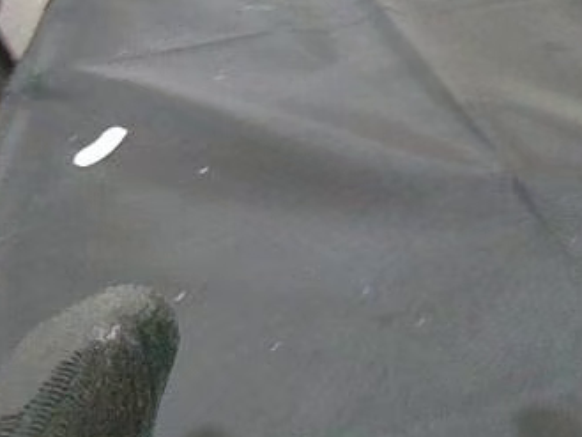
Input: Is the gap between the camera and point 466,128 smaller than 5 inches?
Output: nope
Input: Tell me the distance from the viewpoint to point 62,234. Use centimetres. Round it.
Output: 25 centimetres.
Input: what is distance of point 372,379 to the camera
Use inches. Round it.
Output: The depth is 7 inches.
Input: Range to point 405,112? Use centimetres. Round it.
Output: That's 28 centimetres.
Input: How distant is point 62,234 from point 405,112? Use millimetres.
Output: I get 134 millimetres.
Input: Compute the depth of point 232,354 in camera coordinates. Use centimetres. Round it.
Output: I'd say 20 centimetres.
